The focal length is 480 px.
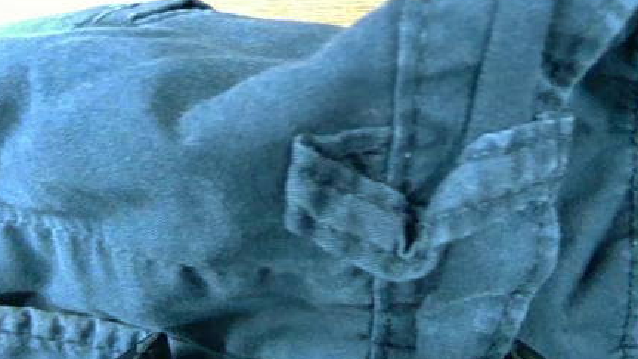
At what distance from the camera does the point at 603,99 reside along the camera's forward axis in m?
0.08

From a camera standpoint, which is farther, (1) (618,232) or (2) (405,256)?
(1) (618,232)

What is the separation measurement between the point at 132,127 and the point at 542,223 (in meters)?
0.06

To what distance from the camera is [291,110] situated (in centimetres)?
6.5

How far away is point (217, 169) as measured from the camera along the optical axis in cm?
6.7

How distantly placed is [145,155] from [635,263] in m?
0.09

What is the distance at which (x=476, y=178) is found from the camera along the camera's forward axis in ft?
0.20

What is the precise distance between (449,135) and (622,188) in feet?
0.15

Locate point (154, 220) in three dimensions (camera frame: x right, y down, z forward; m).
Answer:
(-0.025, 0.006, 0.073)

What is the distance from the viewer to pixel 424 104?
6.2 cm

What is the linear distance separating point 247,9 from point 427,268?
203mm

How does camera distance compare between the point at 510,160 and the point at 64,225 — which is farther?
the point at 64,225

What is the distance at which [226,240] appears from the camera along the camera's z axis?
7.0cm

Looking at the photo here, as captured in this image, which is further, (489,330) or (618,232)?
(618,232)

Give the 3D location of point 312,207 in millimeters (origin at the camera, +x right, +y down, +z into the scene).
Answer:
(-1, 4, 66)

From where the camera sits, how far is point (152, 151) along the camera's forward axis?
0.07 meters

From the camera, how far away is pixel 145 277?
0.264 ft

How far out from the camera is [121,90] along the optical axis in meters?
0.07

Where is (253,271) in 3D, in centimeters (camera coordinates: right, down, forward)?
(-1.0, 1.4, 7.5)

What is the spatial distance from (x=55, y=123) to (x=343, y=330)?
0.06 metres
